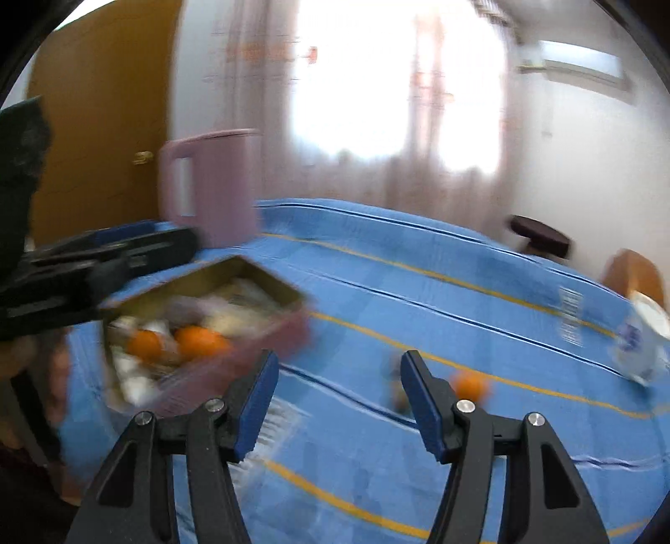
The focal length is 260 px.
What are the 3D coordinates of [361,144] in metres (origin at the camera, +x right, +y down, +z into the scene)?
(0.119, -0.712, 1.135)

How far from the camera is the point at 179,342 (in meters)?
0.185

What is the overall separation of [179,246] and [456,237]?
0.376m

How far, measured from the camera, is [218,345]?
7.30 inches

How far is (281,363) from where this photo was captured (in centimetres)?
22.0

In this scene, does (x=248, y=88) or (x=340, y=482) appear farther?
(x=248, y=88)

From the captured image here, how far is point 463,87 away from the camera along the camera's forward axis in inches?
46.21

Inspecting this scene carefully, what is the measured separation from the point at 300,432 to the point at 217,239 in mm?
380

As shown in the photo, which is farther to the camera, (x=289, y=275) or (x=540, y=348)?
(x=289, y=275)

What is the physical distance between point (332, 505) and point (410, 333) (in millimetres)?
186

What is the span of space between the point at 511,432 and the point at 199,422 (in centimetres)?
10.1

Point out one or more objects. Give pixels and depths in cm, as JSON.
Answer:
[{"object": "small orange fruit", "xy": [471, 385], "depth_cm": 17.2}, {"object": "tin", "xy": [289, 293], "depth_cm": 25.7}]

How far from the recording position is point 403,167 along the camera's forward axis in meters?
1.282

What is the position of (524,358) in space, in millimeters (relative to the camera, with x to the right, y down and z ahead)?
(206, 78, 221)

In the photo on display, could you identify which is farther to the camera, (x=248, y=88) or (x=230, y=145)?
(x=248, y=88)

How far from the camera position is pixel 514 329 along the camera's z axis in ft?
0.859

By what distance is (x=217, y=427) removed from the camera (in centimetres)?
6.5

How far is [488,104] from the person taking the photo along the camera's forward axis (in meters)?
1.334
